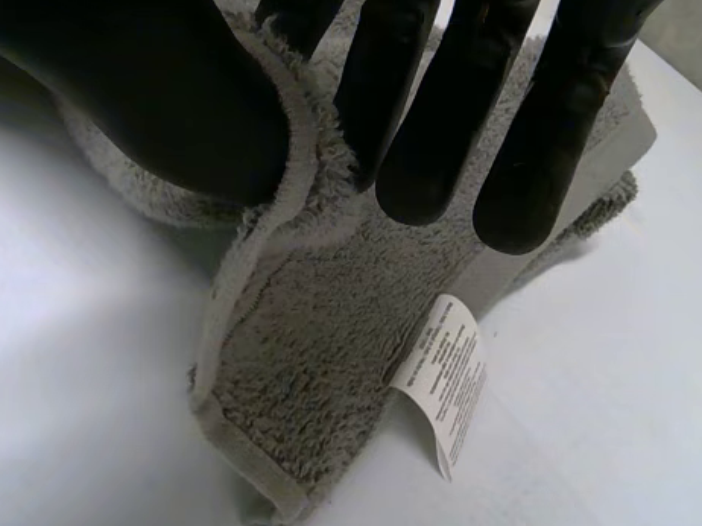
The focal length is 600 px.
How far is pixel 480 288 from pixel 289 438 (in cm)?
10.0

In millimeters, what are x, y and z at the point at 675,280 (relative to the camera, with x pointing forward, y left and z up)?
(332, -176, -9)

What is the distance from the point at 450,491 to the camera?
19.1cm

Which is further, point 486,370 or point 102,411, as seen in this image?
point 486,370

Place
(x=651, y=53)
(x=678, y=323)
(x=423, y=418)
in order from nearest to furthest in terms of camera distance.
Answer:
(x=423, y=418) → (x=678, y=323) → (x=651, y=53)

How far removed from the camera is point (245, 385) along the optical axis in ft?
0.565

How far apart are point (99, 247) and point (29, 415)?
0.186 feet

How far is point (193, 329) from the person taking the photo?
18.4 cm

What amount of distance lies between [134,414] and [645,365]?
21.9cm

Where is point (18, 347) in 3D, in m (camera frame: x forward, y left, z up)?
(0.159, 0.090, -0.023)

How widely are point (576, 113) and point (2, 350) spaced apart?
152 mm

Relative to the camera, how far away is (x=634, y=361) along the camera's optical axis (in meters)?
0.272

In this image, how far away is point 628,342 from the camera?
27.7 centimetres

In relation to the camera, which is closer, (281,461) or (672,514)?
(281,461)

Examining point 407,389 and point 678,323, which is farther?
point 678,323

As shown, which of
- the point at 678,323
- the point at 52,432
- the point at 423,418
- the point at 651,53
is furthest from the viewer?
the point at 651,53

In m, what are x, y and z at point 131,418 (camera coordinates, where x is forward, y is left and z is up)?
(0.161, 0.059, -0.042)

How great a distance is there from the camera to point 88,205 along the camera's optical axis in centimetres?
19.4

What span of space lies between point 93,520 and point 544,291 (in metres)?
0.205

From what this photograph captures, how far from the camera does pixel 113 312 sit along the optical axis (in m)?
0.176

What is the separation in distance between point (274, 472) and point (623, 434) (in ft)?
0.487

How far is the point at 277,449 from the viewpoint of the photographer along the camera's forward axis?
0.168m

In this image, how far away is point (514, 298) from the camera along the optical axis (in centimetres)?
26.3
